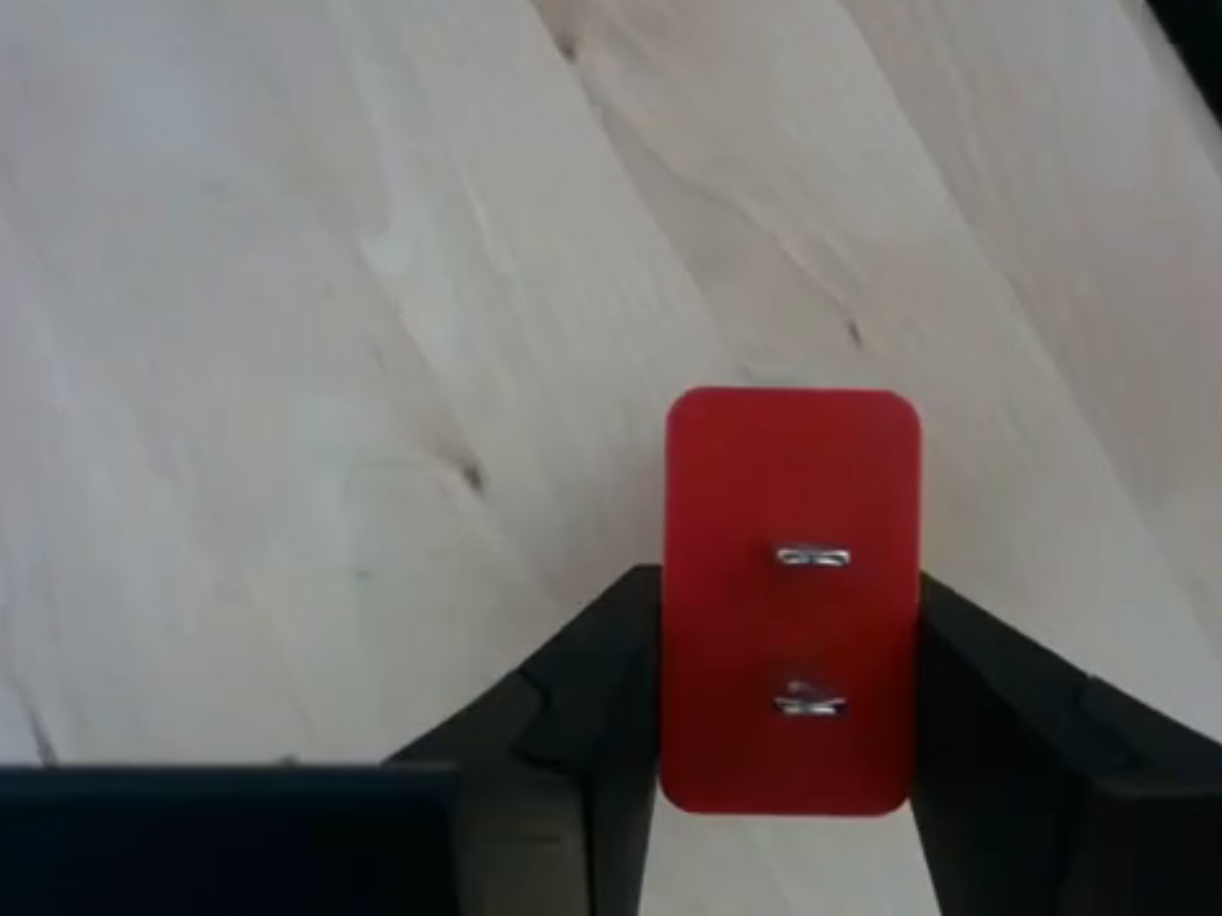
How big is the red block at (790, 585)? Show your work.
Actual size ≈ 4.5 cm
Endpoints: (786, 813), (795, 387)
Size in the image = √((795 − 786)² + (813 − 387)²) = 426 px
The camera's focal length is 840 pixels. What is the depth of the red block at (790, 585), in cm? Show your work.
Depth = focal length × actual size ÷ size in the image = 840 × 4.5 ÷ 426 = 8.9 cm
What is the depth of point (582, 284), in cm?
14.4
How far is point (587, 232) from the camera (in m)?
0.144
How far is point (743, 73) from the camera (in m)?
0.145
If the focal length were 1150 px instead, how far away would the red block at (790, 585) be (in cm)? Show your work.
Depth = focal length × actual size ÷ size in the image = 1150 × 4.5 ÷ 426 = 12.1 cm
